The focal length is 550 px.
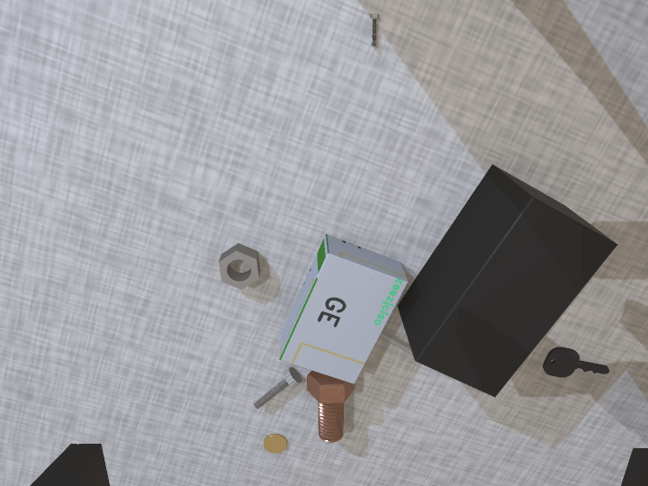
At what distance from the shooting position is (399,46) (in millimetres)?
332

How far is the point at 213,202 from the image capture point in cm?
36.6

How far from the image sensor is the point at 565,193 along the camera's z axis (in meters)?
0.37

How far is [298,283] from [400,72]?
0.16 m

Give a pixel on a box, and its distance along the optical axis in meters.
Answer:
[499, 282], 0.317 meters

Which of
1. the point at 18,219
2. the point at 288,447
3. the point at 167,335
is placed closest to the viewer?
the point at 18,219

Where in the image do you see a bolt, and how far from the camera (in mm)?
(374, 30), 324 mm

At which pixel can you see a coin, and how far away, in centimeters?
(274, 443), 44.6 centimeters

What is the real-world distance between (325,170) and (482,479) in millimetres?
307

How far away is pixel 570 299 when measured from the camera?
0.32 metres

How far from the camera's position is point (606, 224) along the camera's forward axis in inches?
15.07

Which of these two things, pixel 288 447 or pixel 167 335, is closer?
pixel 167 335

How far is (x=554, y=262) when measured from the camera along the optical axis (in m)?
0.31

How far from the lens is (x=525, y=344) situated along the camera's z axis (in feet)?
1.10

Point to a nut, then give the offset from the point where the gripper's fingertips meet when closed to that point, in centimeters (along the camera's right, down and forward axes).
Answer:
[237,276], offset (-6.7, -1.6, 29.2)

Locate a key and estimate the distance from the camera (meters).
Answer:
(569, 363), 0.424 meters

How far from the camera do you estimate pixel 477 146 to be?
0.36m

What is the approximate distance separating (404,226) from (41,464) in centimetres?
35.3

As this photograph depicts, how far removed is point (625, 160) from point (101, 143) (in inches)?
13.52

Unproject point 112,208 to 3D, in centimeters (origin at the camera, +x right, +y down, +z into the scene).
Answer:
(-14.2, -2.3, 36.5)

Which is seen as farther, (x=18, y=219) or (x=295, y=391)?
(x=295, y=391)

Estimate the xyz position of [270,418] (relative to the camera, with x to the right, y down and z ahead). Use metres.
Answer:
(-0.043, 0.140, 0.438)
